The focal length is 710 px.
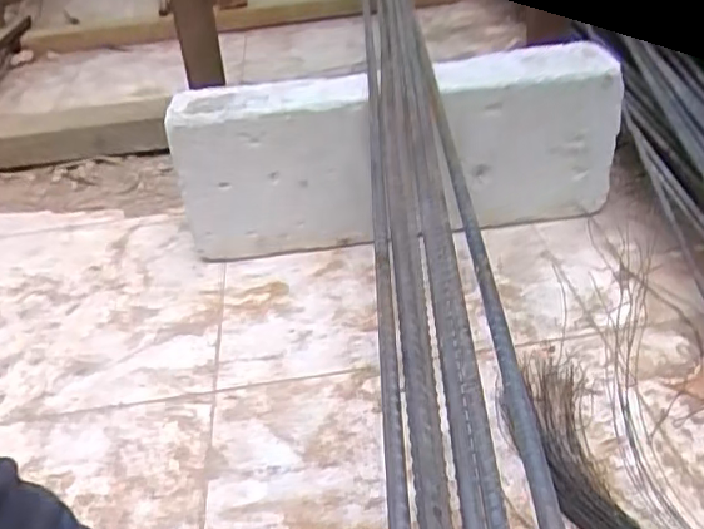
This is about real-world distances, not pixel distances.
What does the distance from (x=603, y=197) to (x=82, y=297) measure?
0.679m

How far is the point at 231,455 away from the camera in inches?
25.82

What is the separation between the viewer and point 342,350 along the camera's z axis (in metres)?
0.763

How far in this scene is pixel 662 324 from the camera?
2.427ft

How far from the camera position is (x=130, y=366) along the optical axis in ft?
2.566

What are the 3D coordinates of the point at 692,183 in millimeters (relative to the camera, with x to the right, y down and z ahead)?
(394, -94, 828)

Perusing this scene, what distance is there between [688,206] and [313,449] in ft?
1.675

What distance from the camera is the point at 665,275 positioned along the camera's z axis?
806mm

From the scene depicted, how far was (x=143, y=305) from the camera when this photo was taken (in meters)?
0.879

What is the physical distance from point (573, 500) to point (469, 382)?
0.675ft

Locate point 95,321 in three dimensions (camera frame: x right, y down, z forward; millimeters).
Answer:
(-310, 69, 864)

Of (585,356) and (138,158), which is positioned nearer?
(585,356)

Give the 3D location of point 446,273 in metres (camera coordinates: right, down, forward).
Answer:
(0.066, 0.007, 0.502)

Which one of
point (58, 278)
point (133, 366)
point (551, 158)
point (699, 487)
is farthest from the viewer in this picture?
point (58, 278)

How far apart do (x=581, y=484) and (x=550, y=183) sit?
16.83 inches

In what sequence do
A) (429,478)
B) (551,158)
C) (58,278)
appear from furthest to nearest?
1. (58,278)
2. (551,158)
3. (429,478)

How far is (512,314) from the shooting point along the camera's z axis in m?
0.774

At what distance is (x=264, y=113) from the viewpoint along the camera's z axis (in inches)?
32.42

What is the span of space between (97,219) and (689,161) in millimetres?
839

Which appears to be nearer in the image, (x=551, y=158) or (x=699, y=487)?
(x=699, y=487)

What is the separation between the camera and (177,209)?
109.1 cm

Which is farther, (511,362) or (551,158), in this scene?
(551,158)

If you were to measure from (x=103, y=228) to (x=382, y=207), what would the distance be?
2.121ft
